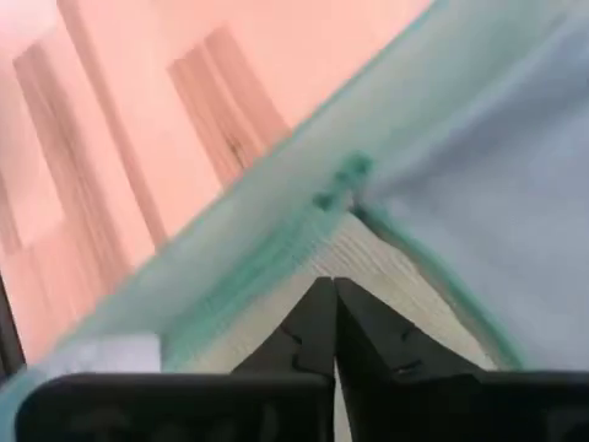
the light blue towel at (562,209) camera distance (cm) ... 13.7
